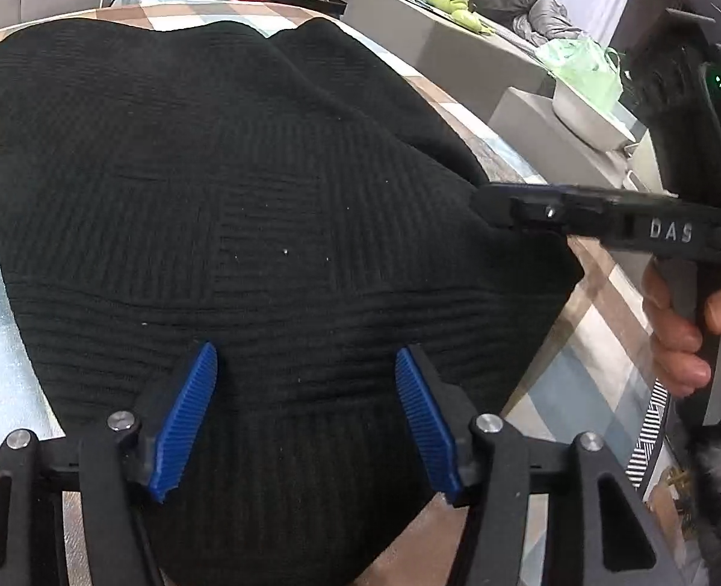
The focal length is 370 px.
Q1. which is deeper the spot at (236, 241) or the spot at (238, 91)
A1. spot at (238, 91)

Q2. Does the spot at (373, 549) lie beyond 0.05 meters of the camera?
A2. yep

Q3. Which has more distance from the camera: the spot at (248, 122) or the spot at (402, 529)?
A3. spot at (248, 122)

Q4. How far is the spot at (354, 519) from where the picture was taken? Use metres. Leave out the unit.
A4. 0.108

